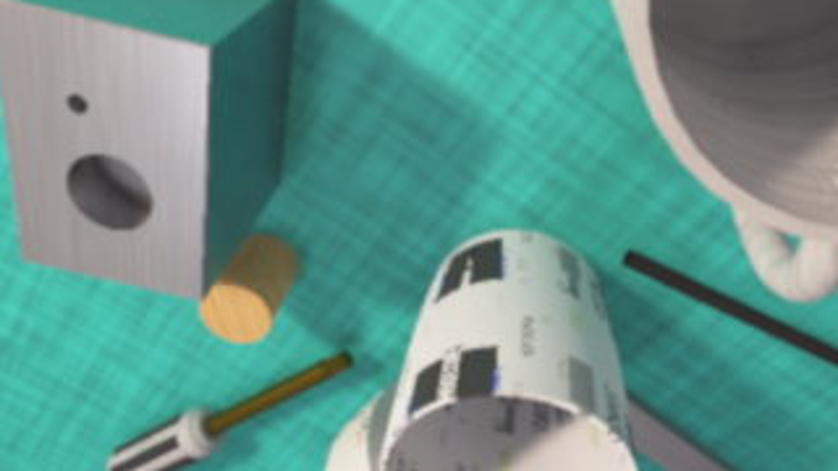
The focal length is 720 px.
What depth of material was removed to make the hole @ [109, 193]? 0.014 meters
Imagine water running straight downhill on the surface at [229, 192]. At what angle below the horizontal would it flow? 90 deg
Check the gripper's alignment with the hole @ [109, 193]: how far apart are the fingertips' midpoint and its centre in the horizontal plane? 0.100 meters
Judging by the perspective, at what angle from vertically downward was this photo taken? 34 deg
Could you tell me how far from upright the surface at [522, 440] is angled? 3 deg
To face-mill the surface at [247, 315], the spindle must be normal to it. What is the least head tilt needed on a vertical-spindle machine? 0 deg
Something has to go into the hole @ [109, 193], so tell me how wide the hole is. 0.022 meters
